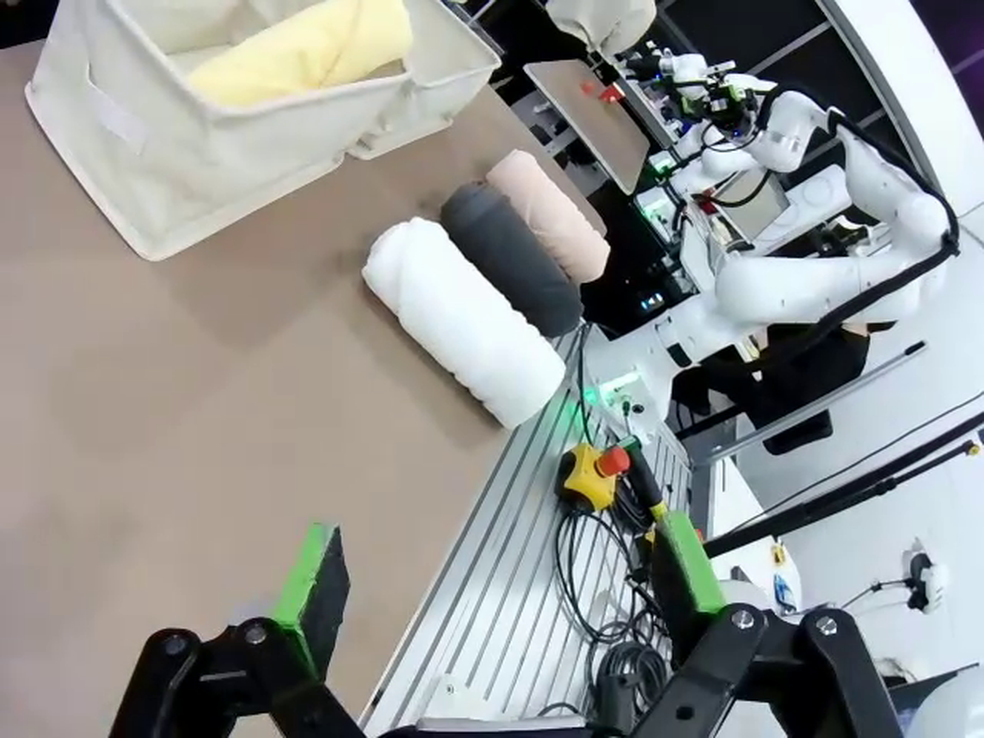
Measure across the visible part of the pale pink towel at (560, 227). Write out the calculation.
Actual size ~ 21.5 cm
Opposite edges: (502, 160), (601, 274)
Apparent size = sqrt((601 - 502)**2 + (274 - 160)**2) = 151 px
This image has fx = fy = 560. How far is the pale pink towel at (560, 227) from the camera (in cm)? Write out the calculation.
Depth = focal length * actual size / apparent size = 560 * 21.5 / 151 = 79.7 cm
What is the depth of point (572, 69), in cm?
209.5
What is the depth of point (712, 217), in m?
2.45
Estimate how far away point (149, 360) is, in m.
0.31
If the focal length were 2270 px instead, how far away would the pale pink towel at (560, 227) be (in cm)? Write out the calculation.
Depth = focal length * actual size / apparent size = 2270 * 21.5 / 151 = 323.2 cm
